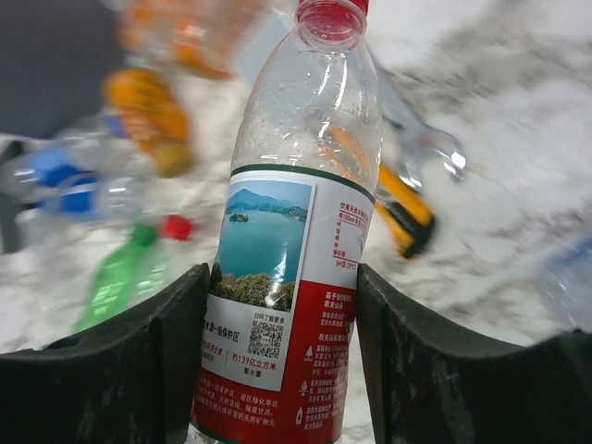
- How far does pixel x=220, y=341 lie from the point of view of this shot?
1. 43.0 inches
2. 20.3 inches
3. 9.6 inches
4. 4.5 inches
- 4.
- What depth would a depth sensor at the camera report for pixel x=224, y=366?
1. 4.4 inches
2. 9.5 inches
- 1.
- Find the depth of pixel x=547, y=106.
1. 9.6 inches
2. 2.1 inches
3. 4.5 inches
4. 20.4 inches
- 1.
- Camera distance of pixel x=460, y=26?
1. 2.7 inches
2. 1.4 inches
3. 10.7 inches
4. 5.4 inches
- 3.
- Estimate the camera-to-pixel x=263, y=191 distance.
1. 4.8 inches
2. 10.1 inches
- 1.
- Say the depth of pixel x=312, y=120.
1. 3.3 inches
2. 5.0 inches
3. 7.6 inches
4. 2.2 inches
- 2.
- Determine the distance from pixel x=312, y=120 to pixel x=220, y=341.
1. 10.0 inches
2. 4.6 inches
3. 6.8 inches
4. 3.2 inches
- 4.
